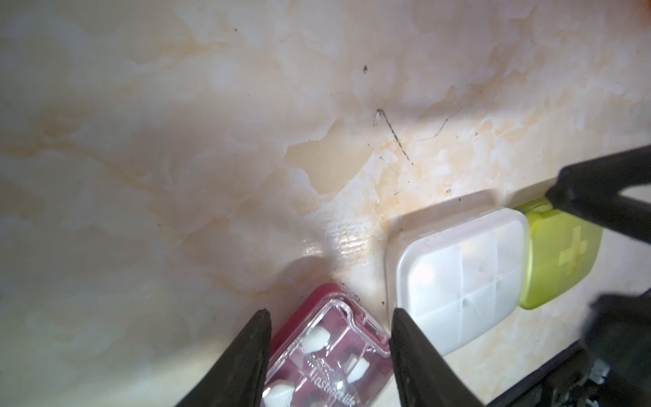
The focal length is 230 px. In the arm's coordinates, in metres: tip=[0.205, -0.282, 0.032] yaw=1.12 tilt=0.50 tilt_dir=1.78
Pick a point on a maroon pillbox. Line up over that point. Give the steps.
Maroon pillbox: pixel (302, 309)
Spot straight below the gripper: (319, 315)
Error right in the picture ≈ -0.005 m
Error up in the picture ≈ -0.001 m
Picture right, in the arm's axes = (cos(yaw), sin(yaw)) = (cos(1.12), sin(1.12)) = (0.436, 0.900)
Picture up, in the arm's axes = (-sin(yaw), cos(yaw)) = (-0.900, 0.436)
Move = error right × picture right + error up × picture up = -0.005 × (0.436, 0.900) + (-0.001) × (-0.900, 0.436) = (-0.001, -0.005) m
Target = tip + move = (0.205, -0.282) + (-0.001, -0.005) = (0.204, -0.287) m
Distance to move = √((-0.001)² + (-0.005)²) = 0.005 m
Lined up already (within 0.02 m)? 0.005 < 0.02, so yes
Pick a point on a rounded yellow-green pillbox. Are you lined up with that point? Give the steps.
Rounded yellow-green pillbox: pixel (550, 271)
Spot straight below the gripper: (319, 315)
Error right in the picture ≈ 0.169 m
Error up in the picture ≈ -0.010 m (measured parallel to the ground, though from here the point appears above the landing spot)
Picture right, in the arm's axes = (cos(yaw), sin(yaw)) = (cos(1.12), sin(1.12)) = (0.436, 0.900)
Picture up, in the arm's axes = (-sin(yaw), cos(yaw)) = (-0.900, 0.436)
Move = error right × picture right + error up × picture up = 0.169 × (0.436, 0.900) + (-0.010) × (-0.900, 0.436) = (0.083, 0.148) m
Target = tip + move = (0.205, -0.282) + (0.083, 0.148) = (0.288, -0.134) m
Distance to move = √(0.083² + 0.148²) = 0.170 m
Lined up (within 0.02 m)? 0.170 ≥ 0.02, so no
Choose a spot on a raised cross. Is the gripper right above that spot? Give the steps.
Raised cross: pixel (572, 251)
Spot straight below the gripper: (319, 315)
Error right in the picture ≈ 0.195 m
Error up in the picture ≈ 0.000 m
Picture right, in the arm's axes = (cos(yaw), sin(yaw)) = (cos(1.12), sin(1.12)) = (0.436, 0.900)
Picture up, in the arm's axes = (-sin(yaw), cos(yaw)) = (-0.900, 0.436)
Move = error right × picture right + error up × picture up = 0.195 × (0.436, 0.900) + 0.000 × (-0.900, 0.436) = (0.085, 0.176) m
Target = tip + move = (0.205, -0.282) + (0.085, 0.176) = (0.290, -0.106) m
Distance to move = √(0.085² + 0.176²) = 0.195 m
Lined up (within 0.02 m)? 0.195 ≥ 0.02, so no
